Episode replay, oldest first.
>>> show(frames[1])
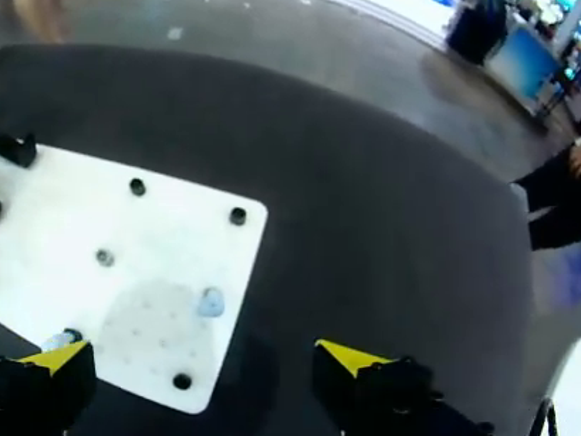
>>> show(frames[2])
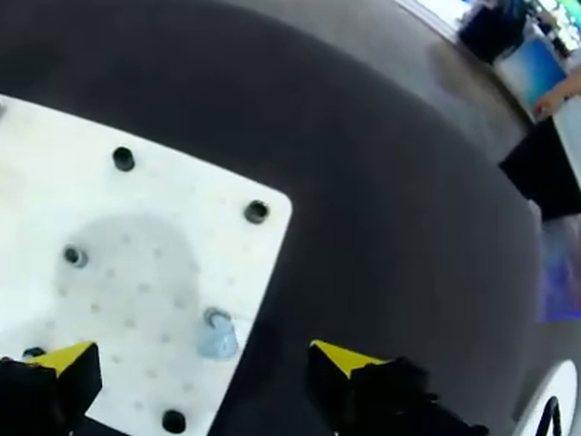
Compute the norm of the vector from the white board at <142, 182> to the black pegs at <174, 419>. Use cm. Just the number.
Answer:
13.0
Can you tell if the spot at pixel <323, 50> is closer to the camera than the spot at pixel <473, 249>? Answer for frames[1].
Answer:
No
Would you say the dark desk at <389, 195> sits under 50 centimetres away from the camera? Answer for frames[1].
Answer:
Yes
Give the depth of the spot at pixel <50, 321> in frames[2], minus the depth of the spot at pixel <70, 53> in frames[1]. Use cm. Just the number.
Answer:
-15.8
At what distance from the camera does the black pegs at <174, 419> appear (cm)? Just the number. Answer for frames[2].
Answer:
11.8
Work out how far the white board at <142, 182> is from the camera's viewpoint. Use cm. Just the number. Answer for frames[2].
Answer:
15.0
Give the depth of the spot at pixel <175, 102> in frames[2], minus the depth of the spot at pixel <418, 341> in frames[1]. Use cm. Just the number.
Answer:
-4.6
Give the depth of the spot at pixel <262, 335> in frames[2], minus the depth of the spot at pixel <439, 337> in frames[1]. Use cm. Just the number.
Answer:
-7.5
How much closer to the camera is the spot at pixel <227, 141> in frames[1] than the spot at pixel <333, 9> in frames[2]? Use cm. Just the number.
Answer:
5.1
